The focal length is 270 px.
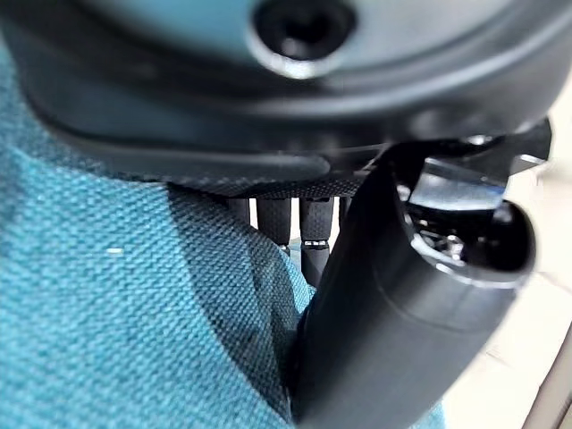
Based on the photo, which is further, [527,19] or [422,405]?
[422,405]

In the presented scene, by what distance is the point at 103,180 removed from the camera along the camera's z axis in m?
0.07

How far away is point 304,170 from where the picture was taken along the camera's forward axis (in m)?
0.07

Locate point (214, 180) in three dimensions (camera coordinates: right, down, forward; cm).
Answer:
(-2.2, -1.1, 6.9)

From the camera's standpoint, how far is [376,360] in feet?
0.22

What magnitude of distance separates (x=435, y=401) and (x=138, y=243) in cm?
8.6

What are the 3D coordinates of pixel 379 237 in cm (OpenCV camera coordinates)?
(1.8, 0.3, 6.1)

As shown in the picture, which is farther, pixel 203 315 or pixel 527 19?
pixel 203 315

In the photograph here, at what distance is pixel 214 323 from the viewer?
0.07 meters

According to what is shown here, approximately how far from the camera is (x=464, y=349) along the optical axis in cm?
6.2

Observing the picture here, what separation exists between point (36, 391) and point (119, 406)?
0.045 feet

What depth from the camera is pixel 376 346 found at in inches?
2.55

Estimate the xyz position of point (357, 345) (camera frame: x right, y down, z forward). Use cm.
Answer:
(1.4, 3.0, 6.7)

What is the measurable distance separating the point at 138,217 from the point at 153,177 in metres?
0.01

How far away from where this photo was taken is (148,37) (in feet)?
0.14

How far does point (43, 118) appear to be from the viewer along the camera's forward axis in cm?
5.6

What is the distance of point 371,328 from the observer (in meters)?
0.06

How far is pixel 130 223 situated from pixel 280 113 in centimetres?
4.5

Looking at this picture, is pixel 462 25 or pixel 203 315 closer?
pixel 462 25

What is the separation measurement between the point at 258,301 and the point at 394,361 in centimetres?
3.6
